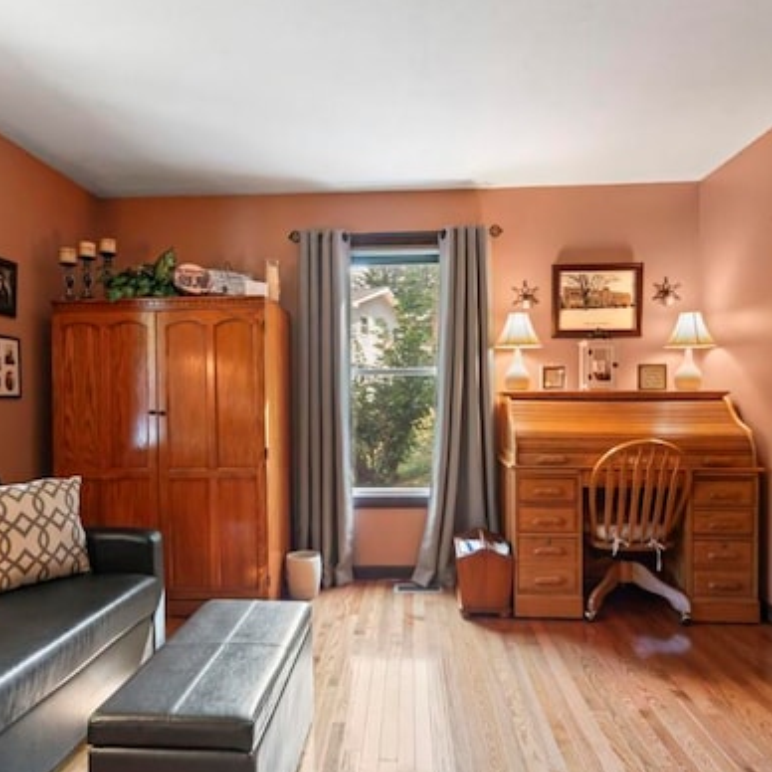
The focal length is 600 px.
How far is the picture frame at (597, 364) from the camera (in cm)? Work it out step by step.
Edges: (597, 338), (597, 389)
Real size ≈ 32.2 cm
Apparent size = 389 − 338 = 51 px
Distance = focal length × real size / apparent size = 600 × 32.2 / 51 = 378.8 cm
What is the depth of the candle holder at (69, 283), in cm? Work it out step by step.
Edges: (68, 262), (68, 299)
Real size ≈ 22.2 cm
Apparent size = 299 − 262 = 37 px
Distance = focal length × real size / apparent size = 600 × 22.2 / 37 = 360.0 cm
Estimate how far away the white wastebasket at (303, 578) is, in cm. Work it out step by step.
Edges: (303, 550), (303, 600)
Real size ≈ 29.7 cm
Apparent size = 600 − 550 = 50 px
Distance = focal length × real size / apparent size = 600 × 29.7 / 50 = 356.4 cm
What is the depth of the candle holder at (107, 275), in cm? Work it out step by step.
Edges: (107, 246), (107, 298)
Real size ≈ 30.7 cm
Apparent size = 298 − 246 = 52 px
Distance = focal length × real size / apparent size = 600 × 30.7 / 52 = 354.2 cm
